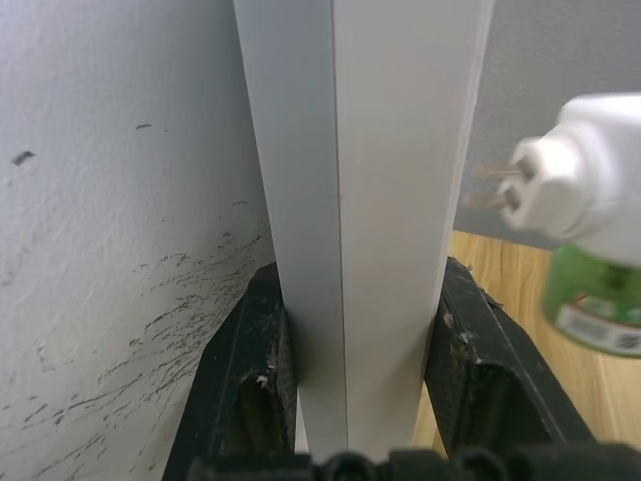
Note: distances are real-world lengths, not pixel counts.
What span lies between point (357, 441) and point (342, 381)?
25 mm

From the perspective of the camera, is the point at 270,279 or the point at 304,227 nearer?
the point at 304,227

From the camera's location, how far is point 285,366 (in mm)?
71

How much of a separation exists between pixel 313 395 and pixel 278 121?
0.06 m

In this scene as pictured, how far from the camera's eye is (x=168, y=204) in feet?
0.25

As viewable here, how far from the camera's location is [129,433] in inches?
3.37

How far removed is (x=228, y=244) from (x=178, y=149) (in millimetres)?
26

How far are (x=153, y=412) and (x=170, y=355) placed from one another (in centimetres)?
1.4

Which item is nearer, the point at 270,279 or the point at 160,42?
the point at 160,42

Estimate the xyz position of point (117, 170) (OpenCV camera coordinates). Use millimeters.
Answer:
(-35, -12, 68)

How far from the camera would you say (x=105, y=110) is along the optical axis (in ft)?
0.21

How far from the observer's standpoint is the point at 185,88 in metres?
0.07

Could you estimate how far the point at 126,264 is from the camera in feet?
0.24

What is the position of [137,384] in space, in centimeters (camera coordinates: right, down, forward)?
(-3.9, 3.1, 8.4)

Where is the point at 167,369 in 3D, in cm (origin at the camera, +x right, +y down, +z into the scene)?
(-3.4, 2.9, 8.9)

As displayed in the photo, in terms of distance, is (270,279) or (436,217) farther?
(270,279)

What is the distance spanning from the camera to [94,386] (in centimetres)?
7.6

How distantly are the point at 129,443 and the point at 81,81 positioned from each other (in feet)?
0.24

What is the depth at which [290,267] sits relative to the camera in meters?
0.07

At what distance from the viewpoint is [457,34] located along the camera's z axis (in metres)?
0.05
